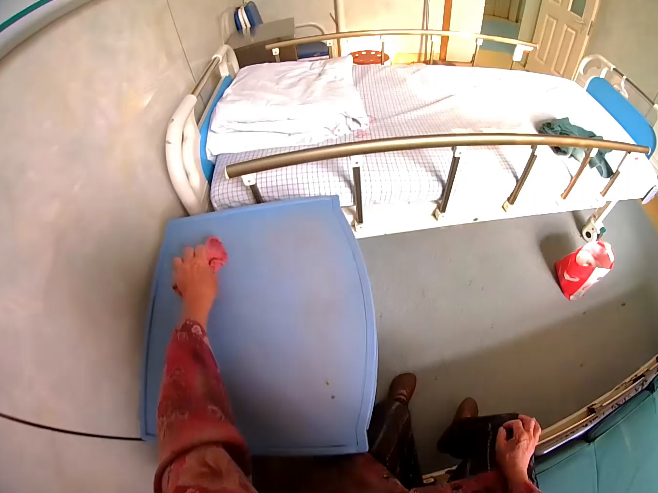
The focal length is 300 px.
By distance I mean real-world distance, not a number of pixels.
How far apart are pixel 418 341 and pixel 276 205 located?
800 mm

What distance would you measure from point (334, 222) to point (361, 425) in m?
0.36

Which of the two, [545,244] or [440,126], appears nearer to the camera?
[440,126]

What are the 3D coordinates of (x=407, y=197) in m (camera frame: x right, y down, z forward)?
(0.217, -0.138, 0.801)

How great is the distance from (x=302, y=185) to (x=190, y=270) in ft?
1.30

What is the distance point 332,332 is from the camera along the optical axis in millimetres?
450

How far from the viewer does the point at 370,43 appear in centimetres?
209.2

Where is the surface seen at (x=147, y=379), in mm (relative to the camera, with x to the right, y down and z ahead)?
(-338, 234, 425)

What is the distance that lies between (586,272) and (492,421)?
0.87 metres

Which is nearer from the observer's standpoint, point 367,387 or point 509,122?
point 367,387

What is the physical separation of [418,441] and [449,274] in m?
0.70

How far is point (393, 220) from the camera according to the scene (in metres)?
0.87

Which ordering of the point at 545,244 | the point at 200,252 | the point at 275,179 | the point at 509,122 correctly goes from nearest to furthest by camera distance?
the point at 200,252
the point at 275,179
the point at 509,122
the point at 545,244

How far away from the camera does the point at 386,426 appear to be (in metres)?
0.54

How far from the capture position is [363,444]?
351 mm

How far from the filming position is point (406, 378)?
3.178 ft

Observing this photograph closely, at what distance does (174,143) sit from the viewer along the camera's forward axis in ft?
2.16

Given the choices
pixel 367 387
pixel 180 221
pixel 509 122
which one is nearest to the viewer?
pixel 367 387

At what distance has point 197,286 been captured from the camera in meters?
0.46

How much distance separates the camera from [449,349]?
40.45 inches

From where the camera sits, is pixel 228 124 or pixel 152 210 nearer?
pixel 152 210

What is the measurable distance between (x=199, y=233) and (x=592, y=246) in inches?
60.17

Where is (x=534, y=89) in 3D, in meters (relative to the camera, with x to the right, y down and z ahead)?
(0.958, -0.781, 1.024)
